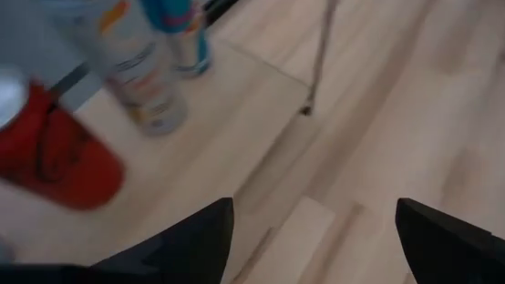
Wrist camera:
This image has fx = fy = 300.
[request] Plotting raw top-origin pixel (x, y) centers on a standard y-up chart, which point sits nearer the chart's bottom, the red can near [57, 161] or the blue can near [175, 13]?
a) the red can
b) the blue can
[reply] b) the blue can
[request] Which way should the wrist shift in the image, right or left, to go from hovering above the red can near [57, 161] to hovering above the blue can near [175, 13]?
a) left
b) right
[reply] b) right
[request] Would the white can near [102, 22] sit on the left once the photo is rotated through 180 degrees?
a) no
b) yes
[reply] a) no
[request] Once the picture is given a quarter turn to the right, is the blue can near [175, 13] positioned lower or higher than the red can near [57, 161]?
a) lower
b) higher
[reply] a) lower
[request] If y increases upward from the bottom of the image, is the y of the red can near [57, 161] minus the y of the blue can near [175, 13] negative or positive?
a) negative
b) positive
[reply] a) negative
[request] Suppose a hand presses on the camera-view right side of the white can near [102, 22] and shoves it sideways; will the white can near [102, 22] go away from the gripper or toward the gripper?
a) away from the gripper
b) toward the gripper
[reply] a) away from the gripper
